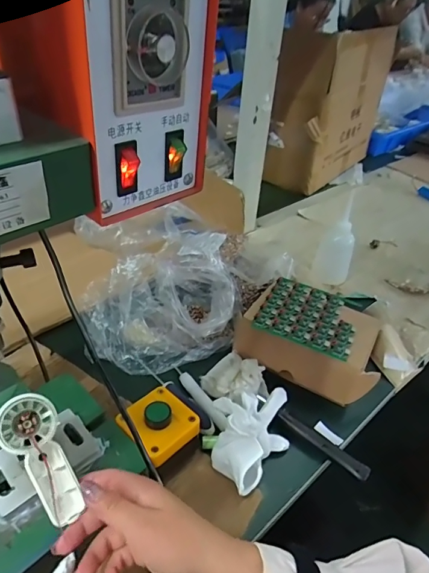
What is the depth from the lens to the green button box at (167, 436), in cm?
44.7
